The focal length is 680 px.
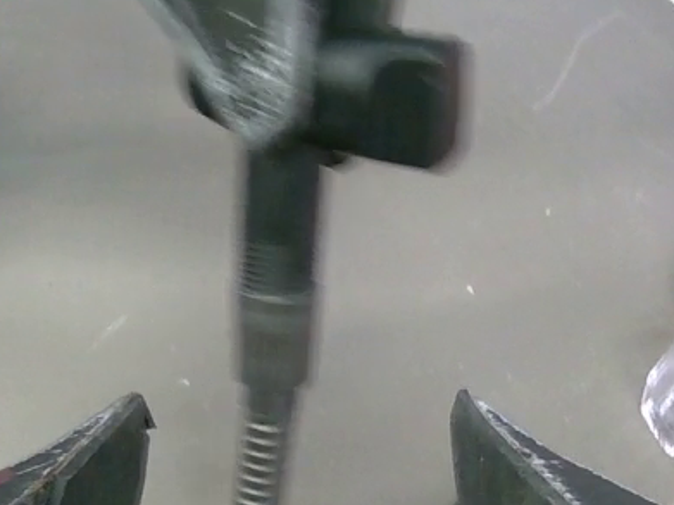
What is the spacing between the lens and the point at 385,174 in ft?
1.58

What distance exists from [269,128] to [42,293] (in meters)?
0.27

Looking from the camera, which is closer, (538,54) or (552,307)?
(552,307)

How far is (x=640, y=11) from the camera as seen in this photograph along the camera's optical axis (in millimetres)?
741

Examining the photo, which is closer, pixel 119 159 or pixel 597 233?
pixel 119 159

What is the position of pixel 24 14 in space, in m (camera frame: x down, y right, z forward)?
(-0.182, -0.240, 0.530)

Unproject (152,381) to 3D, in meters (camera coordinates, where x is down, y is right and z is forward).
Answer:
(0.066, -0.094, 0.336)

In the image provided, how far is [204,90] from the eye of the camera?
0.457 ft

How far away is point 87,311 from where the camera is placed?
0.36 metres

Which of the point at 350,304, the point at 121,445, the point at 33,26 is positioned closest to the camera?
the point at 121,445

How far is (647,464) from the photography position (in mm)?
359

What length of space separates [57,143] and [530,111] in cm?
36.5

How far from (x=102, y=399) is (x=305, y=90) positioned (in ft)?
0.80

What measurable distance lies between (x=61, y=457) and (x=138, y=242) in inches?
12.06

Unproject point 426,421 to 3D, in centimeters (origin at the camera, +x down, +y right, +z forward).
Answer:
(8.9, 4.7, 35.1)

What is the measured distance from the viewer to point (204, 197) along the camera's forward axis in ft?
1.42

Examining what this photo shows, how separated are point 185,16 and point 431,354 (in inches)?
10.93

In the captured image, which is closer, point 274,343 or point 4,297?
point 274,343

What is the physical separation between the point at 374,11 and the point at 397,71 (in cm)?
3.2

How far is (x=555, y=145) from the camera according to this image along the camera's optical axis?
544mm

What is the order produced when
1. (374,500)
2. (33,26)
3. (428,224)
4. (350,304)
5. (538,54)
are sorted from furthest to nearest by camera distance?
1. (538,54)
2. (33,26)
3. (428,224)
4. (350,304)
5. (374,500)

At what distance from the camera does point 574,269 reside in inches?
17.79

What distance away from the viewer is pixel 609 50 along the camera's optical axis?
2.188 feet
